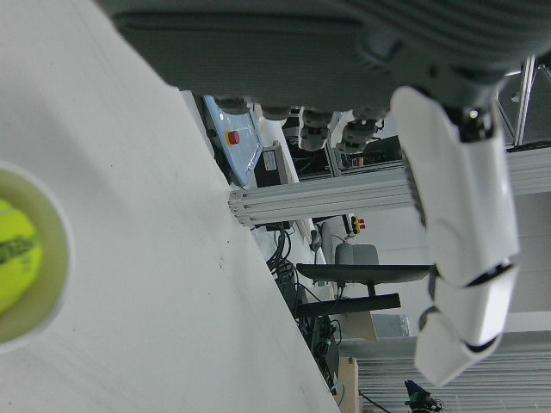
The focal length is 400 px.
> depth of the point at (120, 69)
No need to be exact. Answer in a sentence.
From where the picture was taken, the point at (120, 69) is about 45 cm away.
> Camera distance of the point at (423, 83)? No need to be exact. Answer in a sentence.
The point at (423, 83) lies at roughly 8 cm from the camera.
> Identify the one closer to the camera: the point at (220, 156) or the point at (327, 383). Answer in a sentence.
Between the point at (220, 156) and the point at (327, 383), the lens is nearest to the point at (220, 156).
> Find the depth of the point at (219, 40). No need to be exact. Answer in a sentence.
Relative to the camera, the point at (219, 40) sits at a depth of 8 cm.
